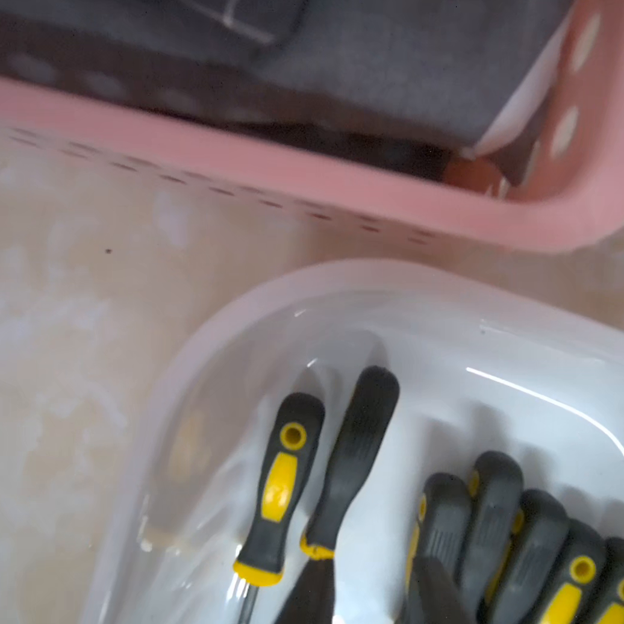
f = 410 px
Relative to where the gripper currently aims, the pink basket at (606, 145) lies 35 millimeters to the right and 86 millimeters up.
